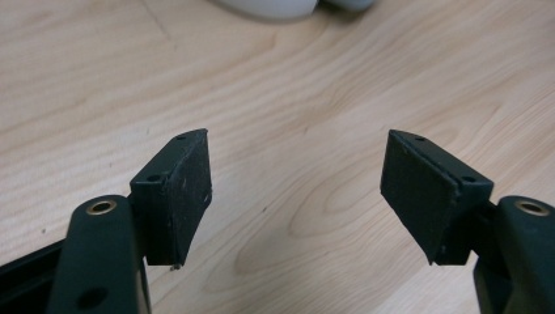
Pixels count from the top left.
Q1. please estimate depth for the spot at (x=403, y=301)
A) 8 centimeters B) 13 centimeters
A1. B)

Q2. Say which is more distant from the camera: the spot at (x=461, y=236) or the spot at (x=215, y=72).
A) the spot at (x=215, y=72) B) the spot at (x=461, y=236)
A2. A)

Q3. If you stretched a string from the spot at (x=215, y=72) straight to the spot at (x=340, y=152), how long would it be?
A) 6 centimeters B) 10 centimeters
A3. B)

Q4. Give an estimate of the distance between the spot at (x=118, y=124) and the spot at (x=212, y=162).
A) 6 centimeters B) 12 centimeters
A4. A)

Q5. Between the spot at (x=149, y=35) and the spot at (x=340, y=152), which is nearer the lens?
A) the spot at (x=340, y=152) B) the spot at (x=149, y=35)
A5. A)

